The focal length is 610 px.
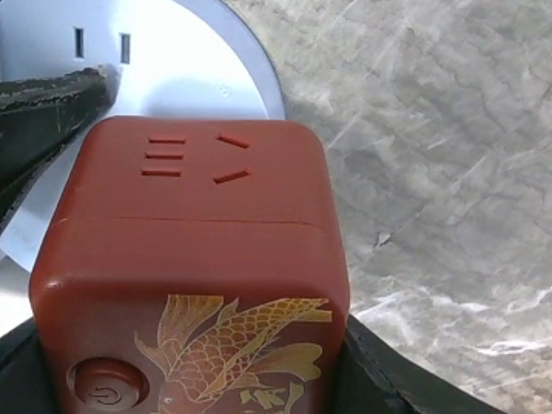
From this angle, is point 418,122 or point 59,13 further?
point 418,122

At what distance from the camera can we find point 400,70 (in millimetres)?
183

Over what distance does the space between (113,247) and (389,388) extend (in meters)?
0.051

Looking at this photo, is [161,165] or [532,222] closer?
[161,165]

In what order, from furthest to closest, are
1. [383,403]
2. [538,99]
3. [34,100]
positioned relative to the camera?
[538,99]
[34,100]
[383,403]

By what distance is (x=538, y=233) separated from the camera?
202 millimetres

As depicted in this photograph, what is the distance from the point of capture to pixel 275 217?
0.371ft

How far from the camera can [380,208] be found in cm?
20.3

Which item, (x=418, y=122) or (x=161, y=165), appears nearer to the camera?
(x=161, y=165)

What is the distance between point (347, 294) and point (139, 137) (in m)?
0.058

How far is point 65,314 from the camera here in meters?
0.102

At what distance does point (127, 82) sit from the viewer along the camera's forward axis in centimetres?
16.1

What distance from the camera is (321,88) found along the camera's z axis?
18.7cm

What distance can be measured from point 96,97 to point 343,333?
0.089m

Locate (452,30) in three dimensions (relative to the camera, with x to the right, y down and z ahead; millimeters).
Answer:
(49, -49, 177)

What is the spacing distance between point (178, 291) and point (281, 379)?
2.8cm

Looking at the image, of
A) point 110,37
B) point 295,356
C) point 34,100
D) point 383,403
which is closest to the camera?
point 383,403

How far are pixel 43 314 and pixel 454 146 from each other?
0.135 metres

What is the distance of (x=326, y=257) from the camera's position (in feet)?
0.351

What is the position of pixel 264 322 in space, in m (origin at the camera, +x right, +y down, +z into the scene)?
(-0.002, 0.020, 0.104)

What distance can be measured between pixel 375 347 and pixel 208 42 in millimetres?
89

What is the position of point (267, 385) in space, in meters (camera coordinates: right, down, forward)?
(-0.002, 0.034, 0.114)

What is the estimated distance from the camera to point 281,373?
0.112m
